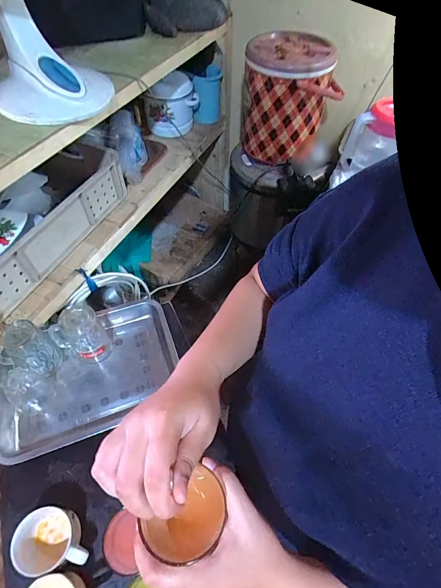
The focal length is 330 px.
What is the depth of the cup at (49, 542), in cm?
49.7
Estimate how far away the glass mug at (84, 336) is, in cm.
65.7
